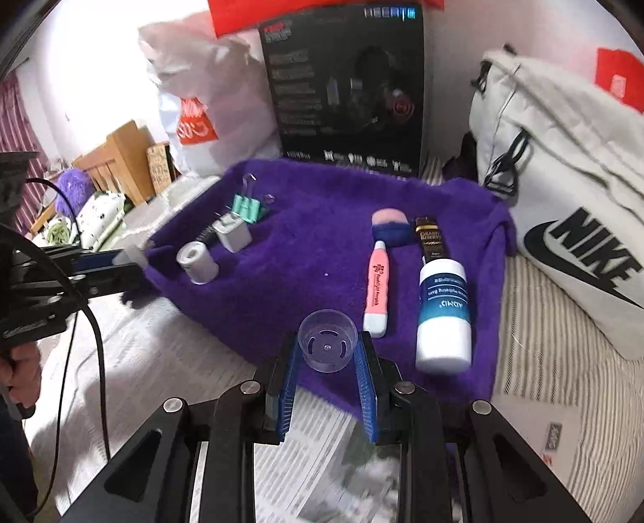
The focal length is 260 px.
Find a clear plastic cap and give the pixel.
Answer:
[327, 341]

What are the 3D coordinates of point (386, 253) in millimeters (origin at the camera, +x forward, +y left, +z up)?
(211, -54, 7)

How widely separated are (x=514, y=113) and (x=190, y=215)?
1.171 ft

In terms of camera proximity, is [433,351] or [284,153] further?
[284,153]

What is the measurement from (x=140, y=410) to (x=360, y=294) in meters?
0.216

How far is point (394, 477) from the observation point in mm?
109

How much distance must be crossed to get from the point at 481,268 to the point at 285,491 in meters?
0.223

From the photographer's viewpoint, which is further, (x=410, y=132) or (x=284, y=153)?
(x=284, y=153)

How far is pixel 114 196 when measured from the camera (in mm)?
923

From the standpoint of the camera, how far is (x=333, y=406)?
14.7 cm

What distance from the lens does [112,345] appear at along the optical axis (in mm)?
196

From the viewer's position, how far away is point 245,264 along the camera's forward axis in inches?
9.41

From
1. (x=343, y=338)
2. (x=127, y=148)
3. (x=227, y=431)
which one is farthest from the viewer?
(x=127, y=148)

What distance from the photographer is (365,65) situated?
227 millimetres

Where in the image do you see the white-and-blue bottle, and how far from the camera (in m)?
(444, 313), 0.140 m

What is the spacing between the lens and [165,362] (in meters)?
0.181

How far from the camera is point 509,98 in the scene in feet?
0.471

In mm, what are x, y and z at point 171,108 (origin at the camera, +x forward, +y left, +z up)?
(318, 251, 257)

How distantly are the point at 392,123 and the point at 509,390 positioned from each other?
29.8cm
